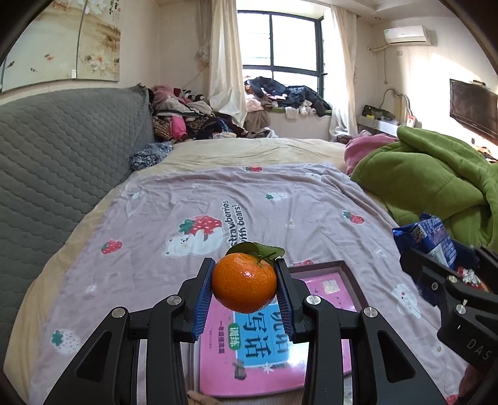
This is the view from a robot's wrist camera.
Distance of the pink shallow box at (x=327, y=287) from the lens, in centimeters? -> Approximately 33.9 centimeters.
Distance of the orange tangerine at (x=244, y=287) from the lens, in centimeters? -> Approximately 9.3 centimeters.
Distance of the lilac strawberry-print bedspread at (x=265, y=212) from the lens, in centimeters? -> Approximately 55.5 centimeters.
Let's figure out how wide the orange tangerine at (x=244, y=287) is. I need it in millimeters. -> I'd say 36 millimeters.
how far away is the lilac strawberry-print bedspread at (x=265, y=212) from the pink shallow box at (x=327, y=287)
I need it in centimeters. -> Around 28.3 centimeters.
